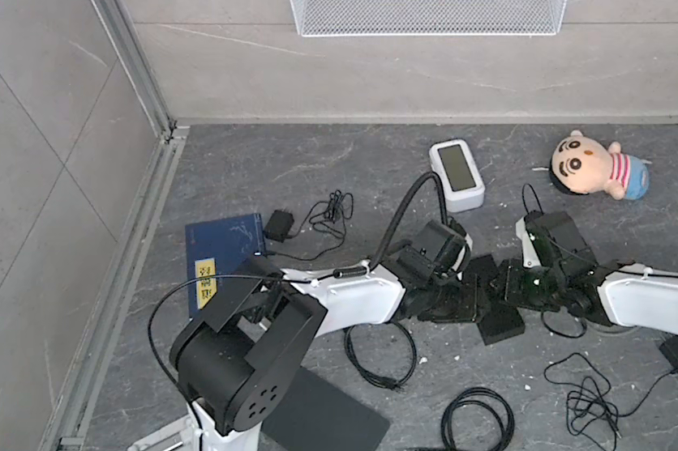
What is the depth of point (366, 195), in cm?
111.2
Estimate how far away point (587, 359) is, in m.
0.913
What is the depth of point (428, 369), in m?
0.900
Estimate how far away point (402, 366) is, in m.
0.901
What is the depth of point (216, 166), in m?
1.163
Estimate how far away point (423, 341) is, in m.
0.929
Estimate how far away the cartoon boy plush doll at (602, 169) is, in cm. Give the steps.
Physical size ≈ 18.1 cm
Opposite edges: (552, 154), (652, 184)
Size in the image = sqrt((652 - 552)^2 + (184 - 154)^2) = 104 px
Focal length ≈ 590 px
Depth = focal length * physical size / size in the image = 590 * 18.1 / 104 = 102.7 cm
